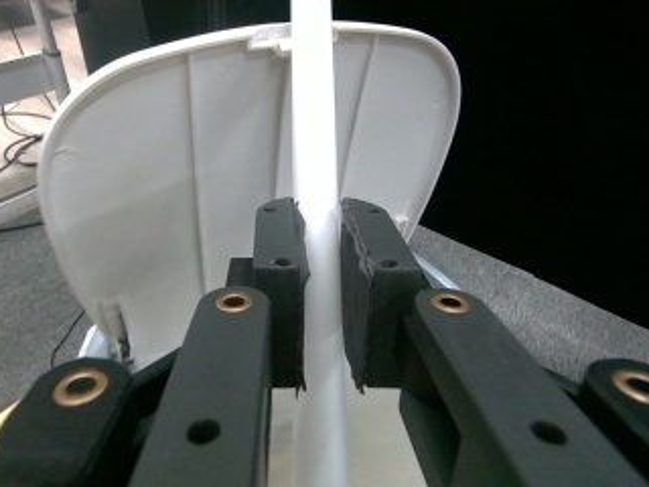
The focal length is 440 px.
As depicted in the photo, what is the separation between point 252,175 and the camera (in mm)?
165

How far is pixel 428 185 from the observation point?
0.719 ft

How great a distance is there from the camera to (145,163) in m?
0.139

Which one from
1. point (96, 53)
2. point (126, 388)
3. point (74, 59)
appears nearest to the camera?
point (126, 388)

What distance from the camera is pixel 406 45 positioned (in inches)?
6.24

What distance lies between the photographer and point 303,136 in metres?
0.116

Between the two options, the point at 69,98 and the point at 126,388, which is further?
the point at 69,98

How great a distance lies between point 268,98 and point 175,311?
0.101 meters

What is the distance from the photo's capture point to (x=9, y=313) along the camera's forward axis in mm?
1143

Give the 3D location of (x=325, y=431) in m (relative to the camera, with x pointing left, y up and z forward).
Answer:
(0.000, -0.040, 0.094)

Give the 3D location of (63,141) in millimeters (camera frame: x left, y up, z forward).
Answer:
(75, 30, 121)

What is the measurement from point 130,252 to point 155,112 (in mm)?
55

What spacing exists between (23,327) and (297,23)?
4.294 ft

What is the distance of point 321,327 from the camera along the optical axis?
0.320 feet

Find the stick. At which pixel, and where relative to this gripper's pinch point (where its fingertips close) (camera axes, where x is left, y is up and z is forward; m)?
(313,122), offset (-0.001, 0.027, 0.009)

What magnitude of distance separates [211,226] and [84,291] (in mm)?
53

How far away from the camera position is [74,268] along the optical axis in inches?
5.78
